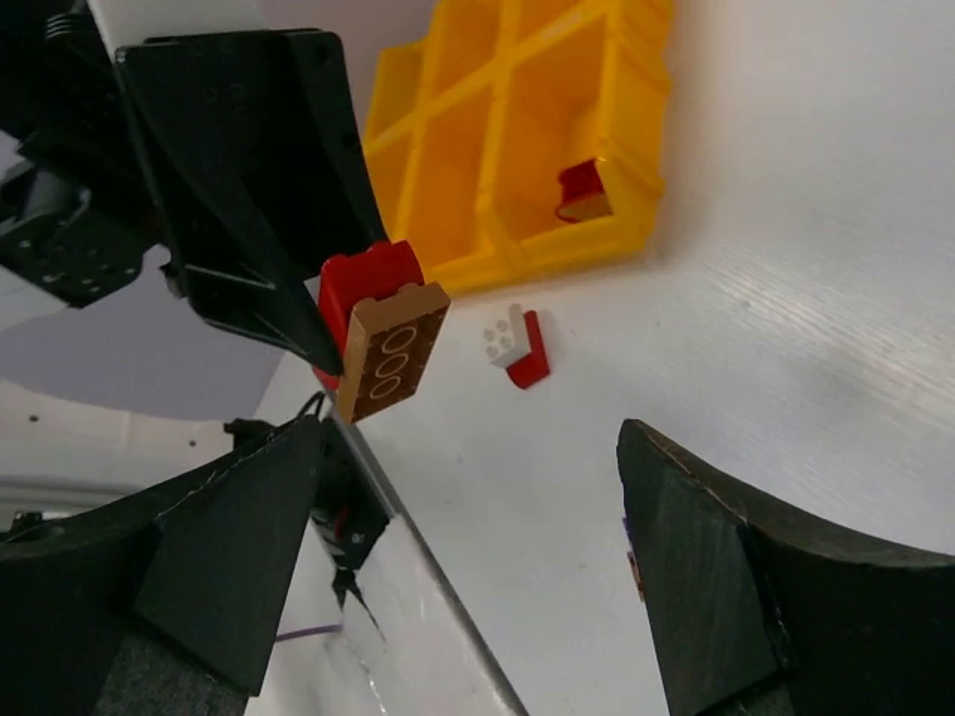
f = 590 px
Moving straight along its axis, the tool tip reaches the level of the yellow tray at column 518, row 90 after 0.407 m.
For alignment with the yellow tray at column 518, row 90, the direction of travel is right.
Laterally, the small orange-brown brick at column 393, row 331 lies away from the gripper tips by 0.025 m to the left.
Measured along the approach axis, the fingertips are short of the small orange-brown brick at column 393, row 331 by 0.041 m.
